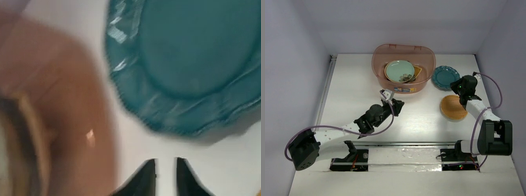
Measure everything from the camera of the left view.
Is it the case that the teal scalloped plate @ x=208, y=30 lies farther from the camera than the spot at x=42, y=195?
A) Yes
B) No
B) No
Distance of the spot at x=148, y=23 from the lens?
A) 53.0 centimetres
B) 19.9 centimetres
C) 12.2 centimetres
D) 32.5 centimetres
D) 32.5 centimetres
From the camera's point of view, how much farther is the spot at x=22, y=132 than the spot at x=151, y=149?
A) 2.5 centimetres
B) 3.6 centimetres
C) 5.1 centimetres
D) 7.3 centimetres
D) 7.3 centimetres
Can you measure the spot at x=155, y=75 to the teal scalloped plate @ x=208, y=30?
A) 1.5 centimetres
B) 6.8 centimetres
C) 3.2 centimetres
D) 14.5 centimetres
B) 6.8 centimetres
Give me the range from the camera to the spot at x=19, y=193.
A) 36.0 centimetres
B) 12.0 centimetres
C) 62.3 centimetres
D) 20.8 centimetres
A) 36.0 centimetres
How far back from the lens is the spot at x=123, y=19?
A) 57.0 centimetres
B) 34.1 centimetres
B) 34.1 centimetres
